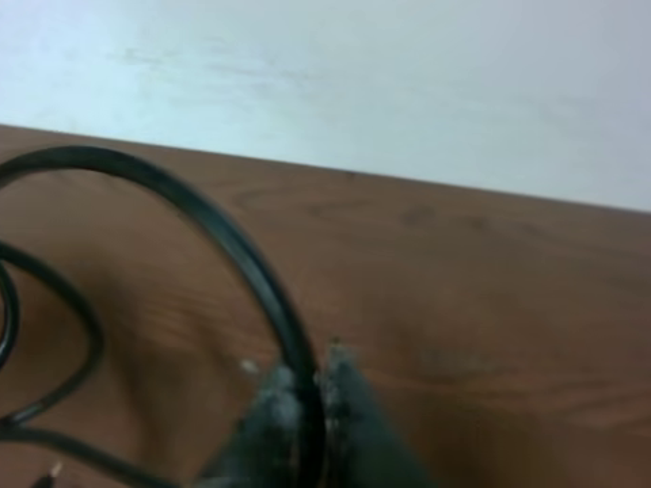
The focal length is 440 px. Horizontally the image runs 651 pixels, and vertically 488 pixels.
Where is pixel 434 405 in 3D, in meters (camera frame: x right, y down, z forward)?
(0.104, 0.155, 0.426)

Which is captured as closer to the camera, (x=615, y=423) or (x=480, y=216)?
(x=615, y=423)

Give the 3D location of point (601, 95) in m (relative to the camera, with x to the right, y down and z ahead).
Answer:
(0.343, -0.185, 0.560)

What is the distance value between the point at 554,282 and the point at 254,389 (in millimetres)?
382

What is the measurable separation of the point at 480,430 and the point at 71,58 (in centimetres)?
71.4

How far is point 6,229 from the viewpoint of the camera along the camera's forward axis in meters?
0.555

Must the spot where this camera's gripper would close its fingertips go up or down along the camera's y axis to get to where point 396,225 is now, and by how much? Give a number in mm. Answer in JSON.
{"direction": "up", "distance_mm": 59}

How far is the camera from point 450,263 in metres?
0.562

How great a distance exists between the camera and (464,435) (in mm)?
407

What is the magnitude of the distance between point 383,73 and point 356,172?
15.9 cm

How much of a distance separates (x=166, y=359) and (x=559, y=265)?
0.487 m

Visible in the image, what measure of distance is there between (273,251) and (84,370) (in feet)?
0.811

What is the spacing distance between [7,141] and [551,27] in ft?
2.670

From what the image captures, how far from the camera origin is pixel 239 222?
589 mm

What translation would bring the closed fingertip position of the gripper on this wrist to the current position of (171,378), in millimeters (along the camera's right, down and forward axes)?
(-147, 99, 331)

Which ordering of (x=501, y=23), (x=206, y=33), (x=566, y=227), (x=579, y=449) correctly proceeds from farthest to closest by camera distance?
(x=566, y=227) → (x=206, y=33) → (x=501, y=23) → (x=579, y=449)

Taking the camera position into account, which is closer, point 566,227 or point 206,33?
point 206,33

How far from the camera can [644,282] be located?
56.0 cm

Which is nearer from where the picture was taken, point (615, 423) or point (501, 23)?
point (615, 423)

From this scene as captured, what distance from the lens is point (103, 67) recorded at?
626 millimetres

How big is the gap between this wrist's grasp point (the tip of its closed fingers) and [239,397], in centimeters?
35.0

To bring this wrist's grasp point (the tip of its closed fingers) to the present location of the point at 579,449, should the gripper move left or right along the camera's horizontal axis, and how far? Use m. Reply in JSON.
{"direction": "right", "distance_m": 0.234}

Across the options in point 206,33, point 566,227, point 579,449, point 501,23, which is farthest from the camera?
point 566,227

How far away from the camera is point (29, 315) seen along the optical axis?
46.4cm

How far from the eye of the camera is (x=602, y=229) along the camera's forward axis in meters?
0.627

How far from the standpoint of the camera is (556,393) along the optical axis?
0.443 metres

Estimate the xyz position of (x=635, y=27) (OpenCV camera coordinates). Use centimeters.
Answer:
(34.7, -24.3, 50.5)
